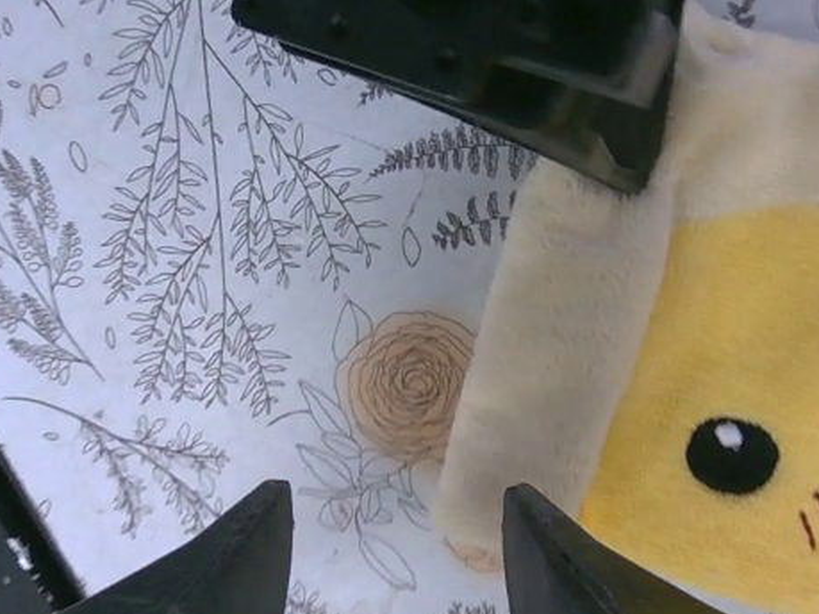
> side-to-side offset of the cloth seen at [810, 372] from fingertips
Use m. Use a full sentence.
The lateral offset of the cloth seen at [810, 372] from the gripper fingertips is 0.094 m to the right.
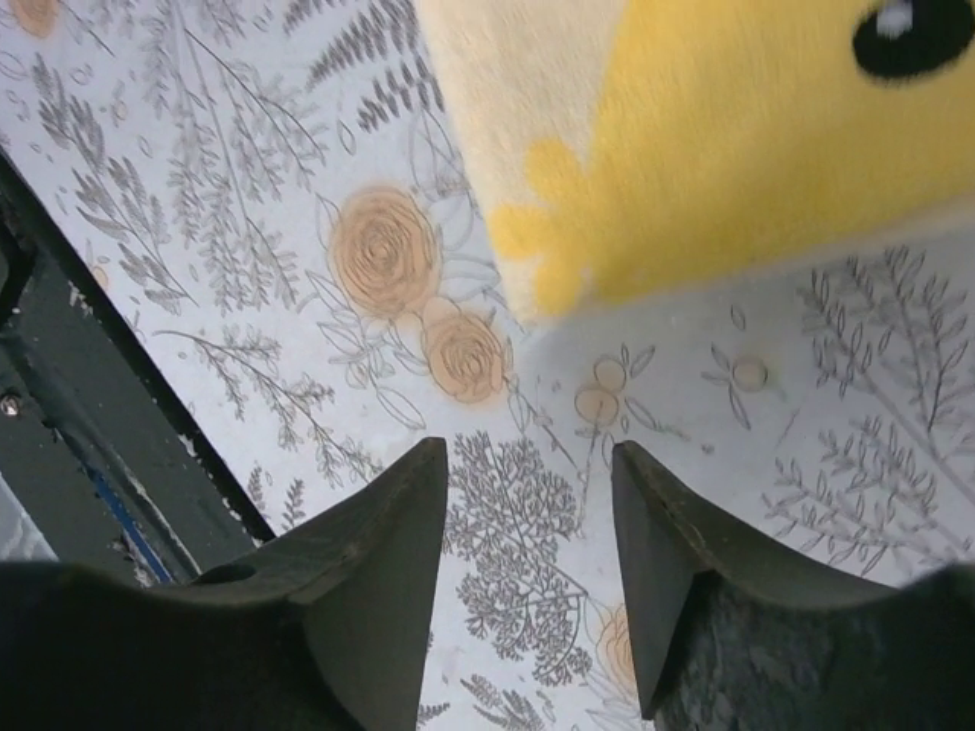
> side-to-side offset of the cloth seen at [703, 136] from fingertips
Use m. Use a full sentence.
The lateral offset of the cloth seen at [703, 136] from the gripper fingertips is 0.037 m to the right.
